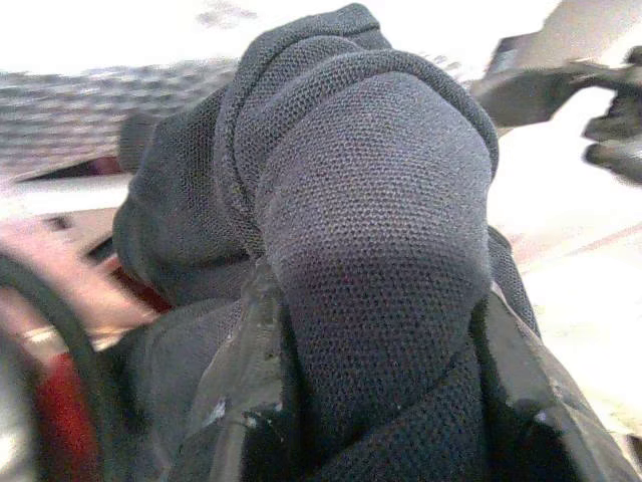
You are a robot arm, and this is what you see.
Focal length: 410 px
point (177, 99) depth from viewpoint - 187 mm
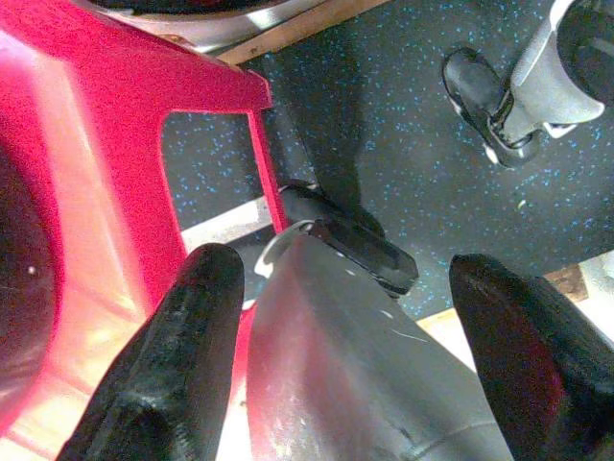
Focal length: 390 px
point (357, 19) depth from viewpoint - 568 mm
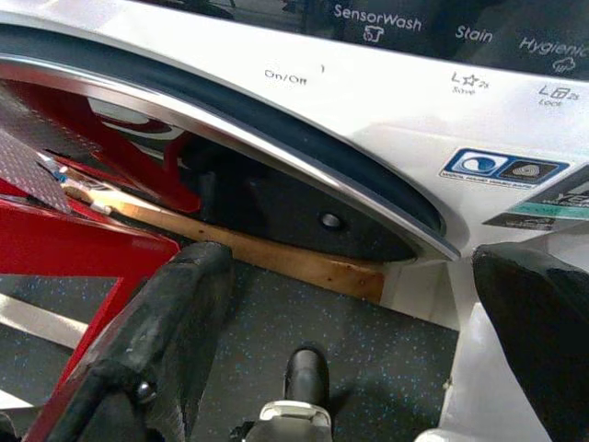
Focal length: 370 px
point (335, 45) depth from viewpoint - 126 mm
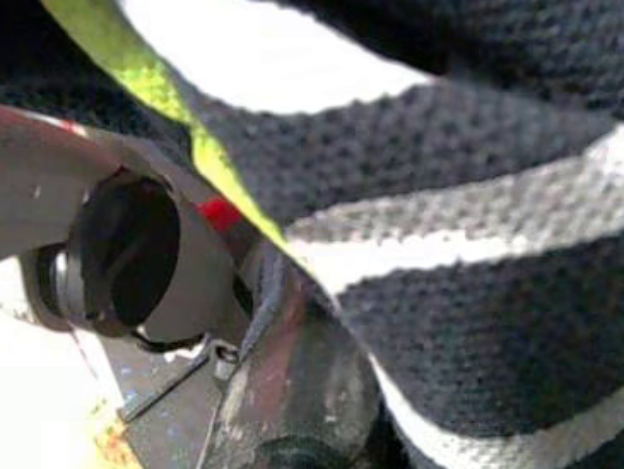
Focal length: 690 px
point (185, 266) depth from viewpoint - 357 mm
